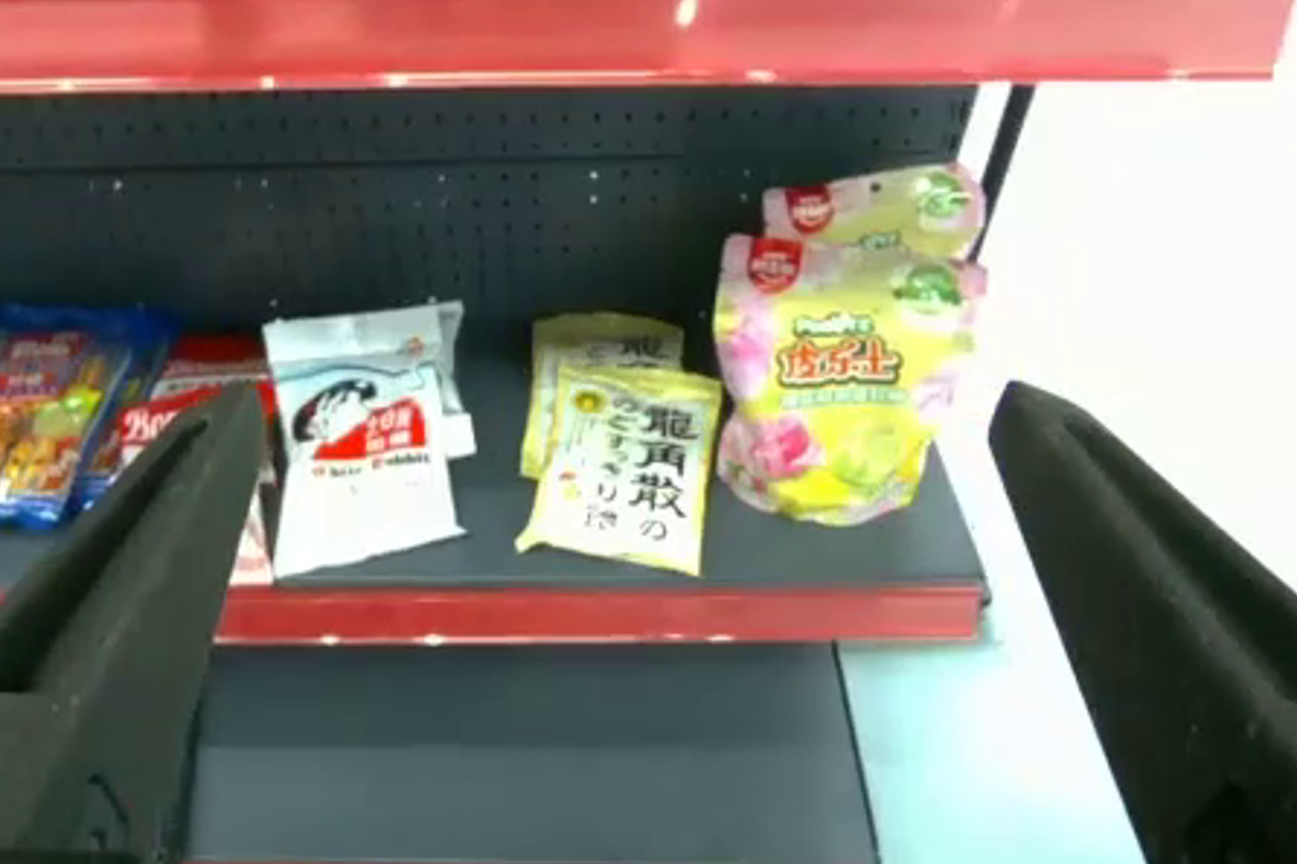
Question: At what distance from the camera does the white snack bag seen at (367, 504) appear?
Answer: Its depth is about 719 mm.

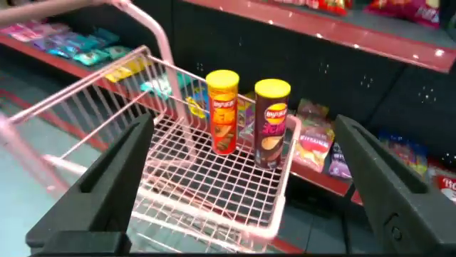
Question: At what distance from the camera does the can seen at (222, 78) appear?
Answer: Its depth is about 495 mm.

